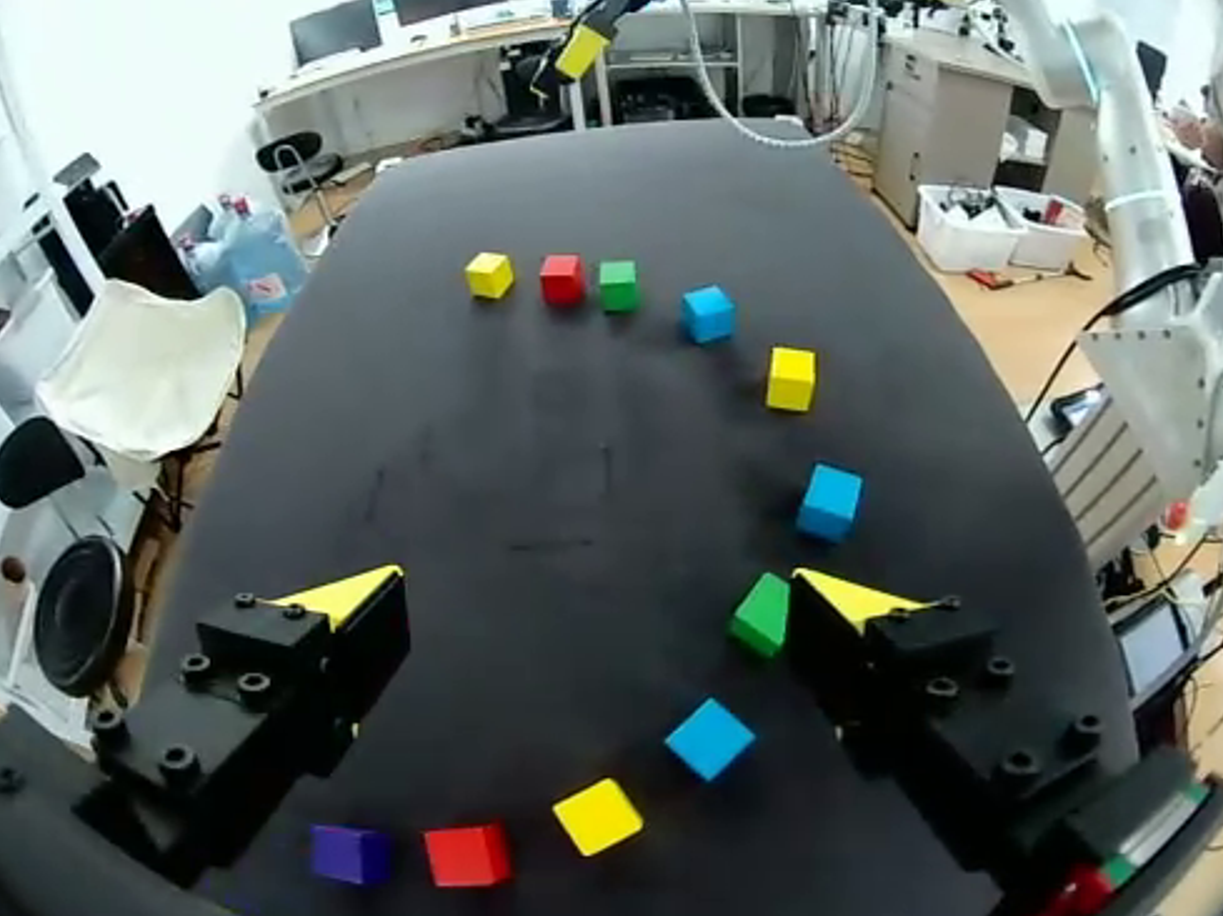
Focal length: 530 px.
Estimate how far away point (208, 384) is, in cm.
109.7
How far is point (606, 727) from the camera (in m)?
0.229
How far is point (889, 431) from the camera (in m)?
0.332
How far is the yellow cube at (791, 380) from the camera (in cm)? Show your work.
True span: about 4.4 cm
Edges: (788, 410), (796, 348)
Span in the image = sqrt((796 - 788)^2 + (410 - 348)^2) = 63 px
Depth = focal length * true span / span in the image = 530 * 4.4 / 63 = 37.0 cm
